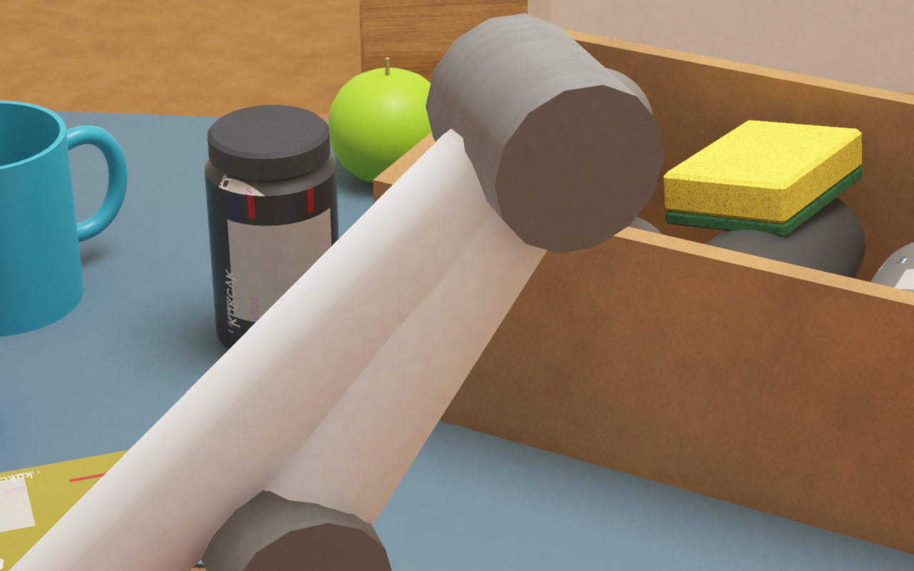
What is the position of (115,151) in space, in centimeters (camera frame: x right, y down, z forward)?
(-18.0, -7.1, 105.1)

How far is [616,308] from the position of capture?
86.7cm

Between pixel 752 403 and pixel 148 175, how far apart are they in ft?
1.49

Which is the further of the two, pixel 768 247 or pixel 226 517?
pixel 768 247

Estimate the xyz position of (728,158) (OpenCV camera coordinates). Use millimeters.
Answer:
(127, -60, 933)

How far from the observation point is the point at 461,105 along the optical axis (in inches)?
23.56

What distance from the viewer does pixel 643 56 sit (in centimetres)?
102.4

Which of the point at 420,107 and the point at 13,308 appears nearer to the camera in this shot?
the point at 13,308

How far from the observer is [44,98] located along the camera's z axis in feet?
10.75

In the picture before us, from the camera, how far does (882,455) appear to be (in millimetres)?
838

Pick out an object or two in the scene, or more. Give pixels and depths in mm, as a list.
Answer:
- mug (46,214): 996 mm

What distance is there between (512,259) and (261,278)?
373 millimetres

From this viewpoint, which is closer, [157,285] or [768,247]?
[768,247]

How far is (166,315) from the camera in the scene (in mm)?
1031

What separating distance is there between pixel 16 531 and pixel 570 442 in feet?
0.89

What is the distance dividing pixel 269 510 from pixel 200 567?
24.2 centimetres

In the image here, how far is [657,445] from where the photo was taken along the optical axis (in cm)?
89.1

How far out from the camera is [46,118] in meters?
1.03
